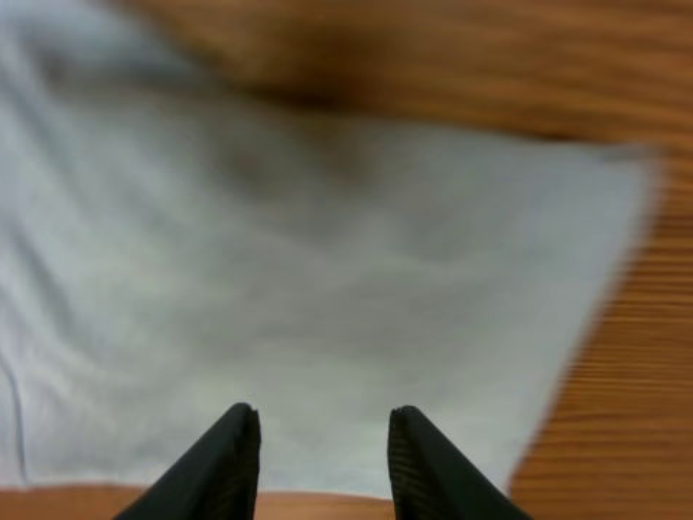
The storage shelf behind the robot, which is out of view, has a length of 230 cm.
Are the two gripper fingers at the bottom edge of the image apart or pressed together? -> The two gripper fingers are apart, with a visible gap between their tips.
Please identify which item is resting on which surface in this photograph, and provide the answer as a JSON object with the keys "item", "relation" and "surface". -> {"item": "light grey fabric", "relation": "on", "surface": "brown wood-grained surface"}
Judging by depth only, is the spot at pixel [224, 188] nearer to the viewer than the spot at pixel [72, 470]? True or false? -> true
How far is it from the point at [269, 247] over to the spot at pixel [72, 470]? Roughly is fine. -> approximately 6 inches
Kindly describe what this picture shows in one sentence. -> The picture shows a somewhat blurred view of a light grey piece of fabric lying on a brown wood-grained surface, with two black gripper fingers at the bottom edge.
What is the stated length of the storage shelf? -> The stated length of the storage shelf is 230 cm.
